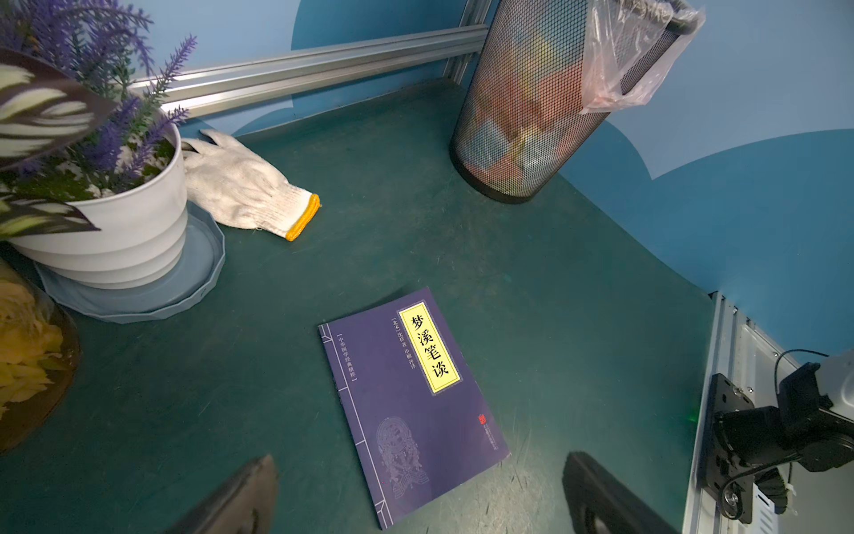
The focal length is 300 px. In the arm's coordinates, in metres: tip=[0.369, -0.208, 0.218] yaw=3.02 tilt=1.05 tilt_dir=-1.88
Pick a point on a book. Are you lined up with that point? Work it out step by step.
Book: at (428, 438)
Going straight down, the gripper lands at: (351, 464)
Gap right in the image ≈ 0.070 m
Gap up in the image ≈ 0.020 m
Image right, in the arm's axes = (cos(yaw), sin(yaw)) = (cos(3.02), sin(3.02)) = (-0.993, 0.121)
Image up, in the arm's axes = (-sin(yaw), cos(yaw)) = (-0.121, -0.993)
Move = gap right × image right + gap up × image up = 0.070 × (-0.993, 0.121) + 0.020 × (-0.121, -0.993) = (-0.072, -0.011) m
Target = tip + move = (0.369, -0.208) + (-0.072, -0.011) = (0.297, -0.219) m
Distance to move = √((-0.072)² + (-0.011)²) = 0.073 m
Lined up (within 0.02 m)? 0.073 ≥ 0.02, so no
